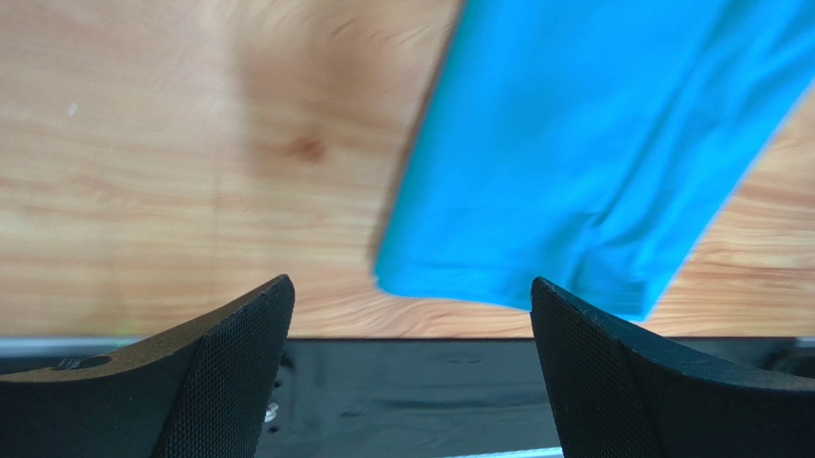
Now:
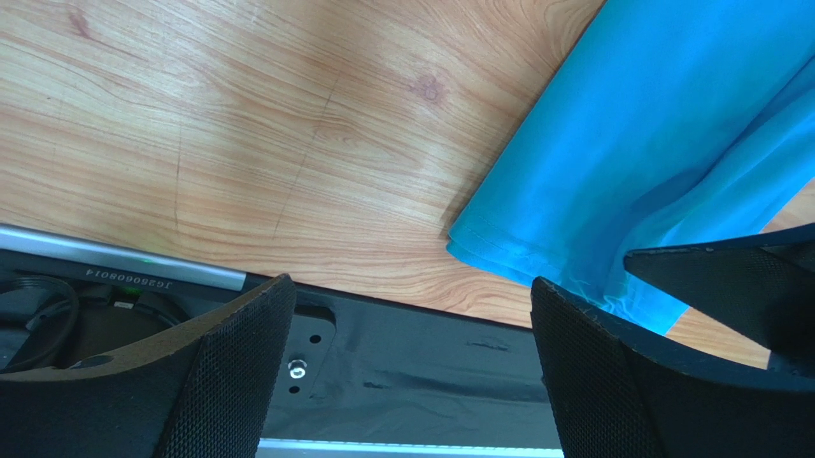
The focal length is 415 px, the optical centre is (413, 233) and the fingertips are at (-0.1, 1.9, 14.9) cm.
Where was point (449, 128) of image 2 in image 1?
[339, 178]
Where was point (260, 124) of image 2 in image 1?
[164, 215]
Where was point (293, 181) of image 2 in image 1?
[212, 255]
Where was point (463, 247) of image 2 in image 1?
[393, 279]
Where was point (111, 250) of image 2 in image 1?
[77, 340]
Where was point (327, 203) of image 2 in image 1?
[250, 267]
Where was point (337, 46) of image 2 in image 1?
[204, 135]
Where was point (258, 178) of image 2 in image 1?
[180, 259]
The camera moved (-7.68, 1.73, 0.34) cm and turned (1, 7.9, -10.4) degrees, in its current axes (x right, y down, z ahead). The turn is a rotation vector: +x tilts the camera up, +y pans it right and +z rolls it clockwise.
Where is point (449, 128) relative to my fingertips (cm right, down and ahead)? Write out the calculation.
Same point in image 1: (339, 178)
Lens distortion: small
Corrected for the turn = (339, 178) rotated by (-1, -7.9, 10.4) degrees = (290, 166)
Disparity in x = 290 - 449 = -159 px
Pixels from centre = 290 - 413 = -123 px
Depth = (focal length * move right - pixels from centre * move ahead) / disparity = (415 * (-7.68) - (-123) * 0.34) / (-159) = (-3187.2 - (-41.82)) / (-159) = -3145.38 / (-159) = 19.8 cm
Right of the camera = (x - centre x) * depth / focal length = (449 - 413) * 19.8 / 415 = 1.7 cm
Down from the camera = (y - centre y) * depth / focal length = (128 - 233) * 19.8 / 415 = -5.0 cm
From the fingertips = (right, down, depth) - fingertips = (1.7, -5.0, 19.8) - (-0.1, 1.9, 14.9) = (1.8, -6.9, 4.9) cm
Between the fingers? no
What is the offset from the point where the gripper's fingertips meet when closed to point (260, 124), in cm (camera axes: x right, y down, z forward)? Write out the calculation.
Same point in image 1: (164, 215)
Lens distortion: small
Corrected for the turn = (164, 215) rotated by (-1, -7.9, 10.4) degrees = (87, 166)
Disparity in x = 87 - 260 = -173 px
Pixels from centre = 87 - 413 = -326 px
Depth = (focal length * move right - pixels from centre * move ahead) / disparity = (415 * (-7.68) - (-326) * 0.34) / (-173) = (-3187.2 - (-110.84)) / (-173) = -3076.36 / (-173) = 17.8 cm
Right of the camera = (x - centre x) * depth / focal length = (260 - 413) * 17.8 / 415 = -6.6 cm
Down from the camera = (y - centre y) * depth / focal length = (124 - 233) * 17.8 / 415 = -4.7 cm
From the fingertips = (right, down, depth) - fingertips = (-6.6, -4.7, 17.8) - (-0.1, 1.9, 14.9) = (-6.5, -6.6, 2.9) cm
Between the fingers? no
